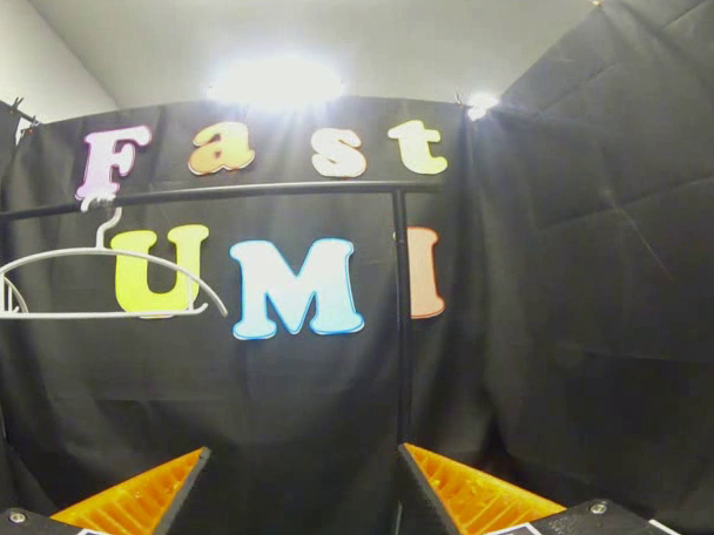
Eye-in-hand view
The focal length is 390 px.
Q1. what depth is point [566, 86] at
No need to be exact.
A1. About 76 centimeters.

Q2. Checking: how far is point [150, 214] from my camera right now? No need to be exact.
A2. Its depth is about 102 centimeters.

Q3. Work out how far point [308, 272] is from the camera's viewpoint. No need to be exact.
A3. Point [308, 272] sits about 101 centimeters away.

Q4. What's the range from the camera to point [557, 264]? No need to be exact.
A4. The depth is 86 centimeters.

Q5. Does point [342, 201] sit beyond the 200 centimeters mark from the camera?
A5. no

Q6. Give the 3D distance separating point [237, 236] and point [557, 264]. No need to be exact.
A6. approx 87 centimeters

